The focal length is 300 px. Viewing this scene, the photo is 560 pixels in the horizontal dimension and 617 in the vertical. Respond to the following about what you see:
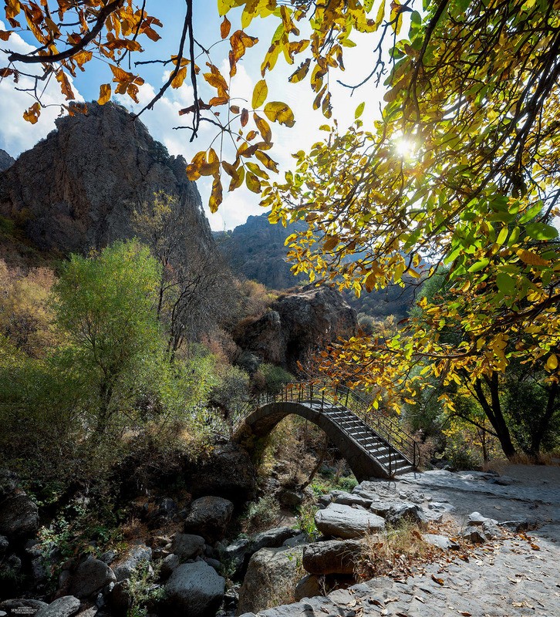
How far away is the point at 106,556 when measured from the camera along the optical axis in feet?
24.1

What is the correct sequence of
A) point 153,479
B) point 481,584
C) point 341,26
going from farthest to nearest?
point 153,479 > point 481,584 > point 341,26

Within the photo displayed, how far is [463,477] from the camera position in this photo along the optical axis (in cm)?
735

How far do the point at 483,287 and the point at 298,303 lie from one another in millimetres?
26433

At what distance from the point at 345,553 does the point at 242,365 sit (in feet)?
67.1

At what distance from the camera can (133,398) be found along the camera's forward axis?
9859 mm

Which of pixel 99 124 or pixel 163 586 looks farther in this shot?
pixel 99 124

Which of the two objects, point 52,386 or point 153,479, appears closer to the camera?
point 52,386

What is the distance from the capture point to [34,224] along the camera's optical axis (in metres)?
27.3

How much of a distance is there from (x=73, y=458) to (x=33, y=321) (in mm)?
9265

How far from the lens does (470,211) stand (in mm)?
1218

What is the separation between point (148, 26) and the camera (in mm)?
1300

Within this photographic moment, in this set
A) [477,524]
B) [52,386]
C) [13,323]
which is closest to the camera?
[477,524]

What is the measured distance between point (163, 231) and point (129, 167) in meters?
21.1

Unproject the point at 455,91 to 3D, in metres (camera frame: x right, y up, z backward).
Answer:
(0.92, 1.14, -1.56)

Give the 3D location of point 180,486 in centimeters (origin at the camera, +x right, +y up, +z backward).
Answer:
(-361, -643, -1079)

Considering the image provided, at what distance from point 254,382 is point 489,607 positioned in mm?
20477

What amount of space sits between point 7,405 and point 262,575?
283 inches

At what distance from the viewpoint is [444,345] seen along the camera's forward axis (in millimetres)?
2354

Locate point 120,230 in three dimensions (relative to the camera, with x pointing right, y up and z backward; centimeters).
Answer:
(-1535, 747, -2875)

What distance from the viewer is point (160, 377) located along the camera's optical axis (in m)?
10.2

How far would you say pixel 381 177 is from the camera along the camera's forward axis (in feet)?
5.11

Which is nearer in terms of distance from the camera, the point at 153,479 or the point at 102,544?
the point at 102,544
